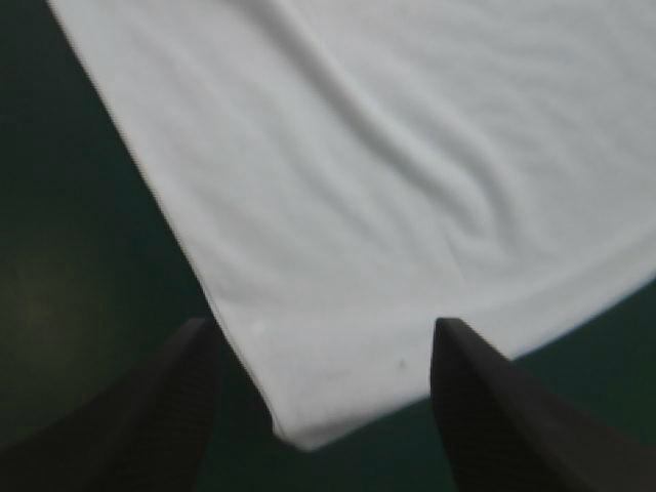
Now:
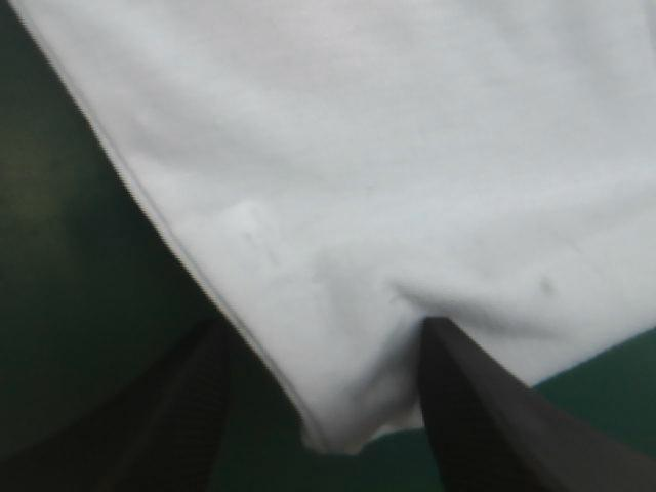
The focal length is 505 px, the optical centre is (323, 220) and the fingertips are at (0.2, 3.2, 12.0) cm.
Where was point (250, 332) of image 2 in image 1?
[256, 378]
